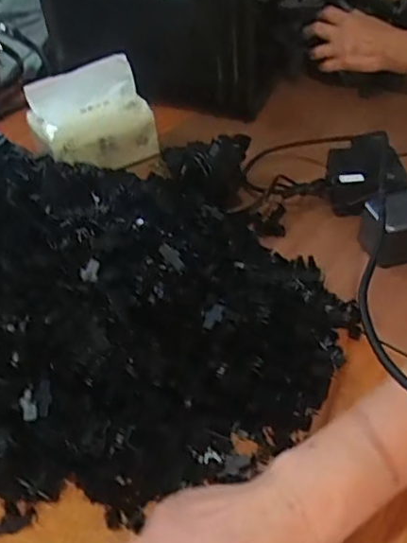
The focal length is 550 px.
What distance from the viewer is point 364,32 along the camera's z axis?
0.822 m

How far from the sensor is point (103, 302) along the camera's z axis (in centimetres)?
39.9

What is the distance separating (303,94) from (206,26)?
9.80 inches

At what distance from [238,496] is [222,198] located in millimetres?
359

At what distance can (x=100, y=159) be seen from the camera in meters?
0.675

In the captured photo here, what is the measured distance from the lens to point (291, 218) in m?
0.620

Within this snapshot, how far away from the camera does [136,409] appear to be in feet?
1.339

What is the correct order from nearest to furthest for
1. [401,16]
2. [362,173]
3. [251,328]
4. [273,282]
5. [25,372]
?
1. [25,372]
2. [251,328]
3. [273,282]
4. [362,173]
5. [401,16]

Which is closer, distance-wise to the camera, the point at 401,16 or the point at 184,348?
the point at 184,348

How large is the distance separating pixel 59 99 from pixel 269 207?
0.290 metres

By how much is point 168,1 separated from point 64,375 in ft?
1.767

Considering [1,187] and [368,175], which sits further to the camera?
[368,175]

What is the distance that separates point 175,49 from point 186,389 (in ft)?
1.738

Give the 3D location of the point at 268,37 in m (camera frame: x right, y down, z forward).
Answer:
(0.102, -0.366, 0.854)

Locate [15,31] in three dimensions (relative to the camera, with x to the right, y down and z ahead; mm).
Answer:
(-303, -387, 899)

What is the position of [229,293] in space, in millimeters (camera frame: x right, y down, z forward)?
(22, 18, 459)

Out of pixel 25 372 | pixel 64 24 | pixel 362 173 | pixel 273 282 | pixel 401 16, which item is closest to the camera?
pixel 25 372

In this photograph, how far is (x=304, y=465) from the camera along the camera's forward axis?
31.5cm

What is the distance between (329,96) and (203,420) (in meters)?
0.655

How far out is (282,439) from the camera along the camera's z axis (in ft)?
1.395

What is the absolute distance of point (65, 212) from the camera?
1.419ft

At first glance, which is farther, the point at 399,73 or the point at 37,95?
the point at 399,73

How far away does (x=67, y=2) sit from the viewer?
771mm
